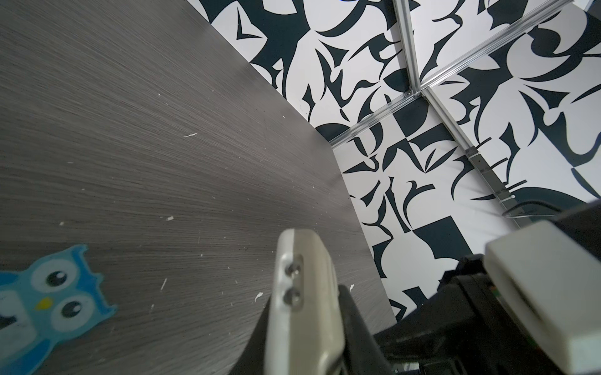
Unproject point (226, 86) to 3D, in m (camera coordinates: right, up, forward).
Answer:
(-0.159, 0.171, 0.412)

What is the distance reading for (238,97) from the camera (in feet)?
1.421

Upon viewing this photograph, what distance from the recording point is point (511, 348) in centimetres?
10.2

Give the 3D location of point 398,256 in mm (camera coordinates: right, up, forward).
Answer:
(333, -265, 769)

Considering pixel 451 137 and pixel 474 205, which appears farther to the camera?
pixel 451 137

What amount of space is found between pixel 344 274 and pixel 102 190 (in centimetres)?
45.6

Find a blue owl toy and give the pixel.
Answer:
[48, 298]

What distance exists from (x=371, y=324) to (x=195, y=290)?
447mm

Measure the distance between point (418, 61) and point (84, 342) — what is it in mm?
983

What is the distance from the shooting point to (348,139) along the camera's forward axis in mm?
986

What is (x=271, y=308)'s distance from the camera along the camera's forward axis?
61 mm

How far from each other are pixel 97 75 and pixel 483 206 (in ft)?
3.053

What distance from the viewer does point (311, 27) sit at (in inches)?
22.55

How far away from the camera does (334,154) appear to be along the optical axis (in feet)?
3.332

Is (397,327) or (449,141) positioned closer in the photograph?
(397,327)

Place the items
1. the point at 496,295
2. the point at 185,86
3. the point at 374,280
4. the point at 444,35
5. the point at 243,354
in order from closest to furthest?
the point at 243,354 → the point at 496,295 → the point at 185,86 → the point at 374,280 → the point at 444,35

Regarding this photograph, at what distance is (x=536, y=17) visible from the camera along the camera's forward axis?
72.6 centimetres

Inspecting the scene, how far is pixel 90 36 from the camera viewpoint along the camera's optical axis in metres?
0.220
